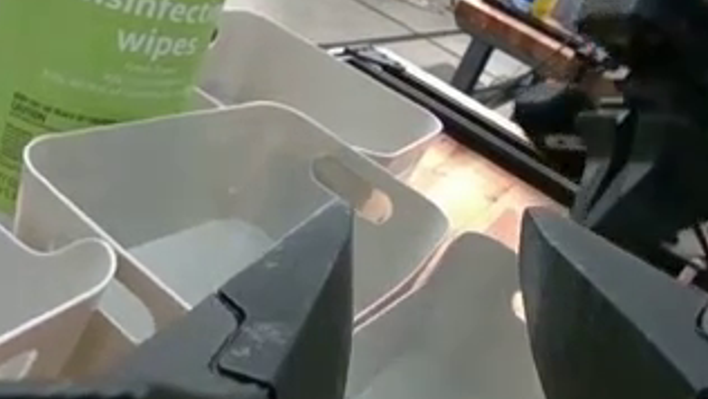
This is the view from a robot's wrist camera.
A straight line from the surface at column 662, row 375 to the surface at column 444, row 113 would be 752 millimetres long.
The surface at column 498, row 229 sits 633 millimetres from the camera.
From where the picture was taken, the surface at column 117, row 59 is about 326 millimetres away.
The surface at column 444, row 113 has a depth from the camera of 806 millimetres.
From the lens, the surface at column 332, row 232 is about 96 millimetres away.
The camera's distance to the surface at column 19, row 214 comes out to 291 millimetres.
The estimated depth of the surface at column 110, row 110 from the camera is 340 millimetres.
